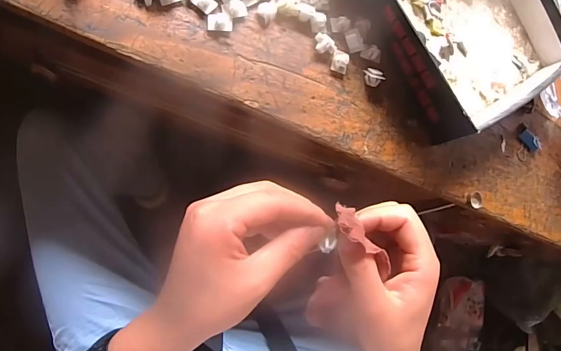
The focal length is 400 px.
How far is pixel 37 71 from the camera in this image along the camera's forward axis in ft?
1.130

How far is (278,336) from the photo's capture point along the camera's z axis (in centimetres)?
52.7

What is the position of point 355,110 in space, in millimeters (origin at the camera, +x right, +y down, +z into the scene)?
(65, -56, 336)

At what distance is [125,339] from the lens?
25.1 cm

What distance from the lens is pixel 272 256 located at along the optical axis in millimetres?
246

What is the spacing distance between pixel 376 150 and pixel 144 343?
0.794 feet

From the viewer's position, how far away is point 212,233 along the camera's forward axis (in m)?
0.229

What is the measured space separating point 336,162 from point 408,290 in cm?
19.3

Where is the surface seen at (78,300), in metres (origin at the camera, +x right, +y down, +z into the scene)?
(-0.257, 0.160, 0.443)

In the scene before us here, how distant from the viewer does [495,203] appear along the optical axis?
377 mm

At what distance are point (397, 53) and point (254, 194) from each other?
190 millimetres

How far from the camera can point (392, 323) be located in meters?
0.252

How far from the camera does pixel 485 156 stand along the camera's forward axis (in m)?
0.377

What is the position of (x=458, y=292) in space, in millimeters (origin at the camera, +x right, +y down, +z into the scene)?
(591, 406, 1219)

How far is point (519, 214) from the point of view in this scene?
387mm
